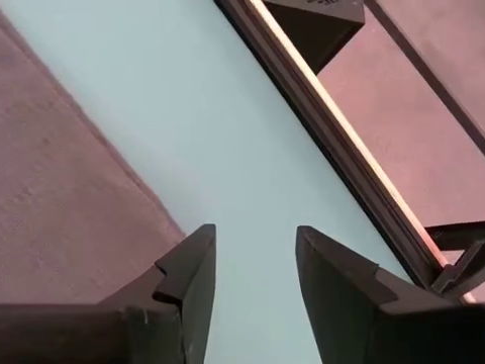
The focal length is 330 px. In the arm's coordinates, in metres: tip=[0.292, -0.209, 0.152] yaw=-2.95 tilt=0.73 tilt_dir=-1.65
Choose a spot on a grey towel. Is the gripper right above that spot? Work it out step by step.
Grey towel: at (34, 223)
Spot straight below the gripper: (190, 272)
Error right in the picture: about -0.118 m
Error up in the picture: about 0.032 m
Picture right, in the arm's axes = (cos(yaw), sin(yaw)) = (cos(-2.95), sin(-2.95)) = (-0.982, -0.190)
Picture up, in the arm's axes = (-sin(yaw), cos(yaw)) = (0.190, -0.982)
Move = error right * picture right + error up * picture up = -0.118 * (-0.982, -0.190) + 0.032 * (0.190, -0.982) = (0.122, -0.009) m
Target = tip + move = (0.292, -0.209) + (0.122, -0.009) = (0.414, -0.218) m
Distance to move = sqrt(0.122^2 + (-0.009)^2) = 0.122 m
Lined up (within 0.02 m)? 0.122 >= 0.02, so no
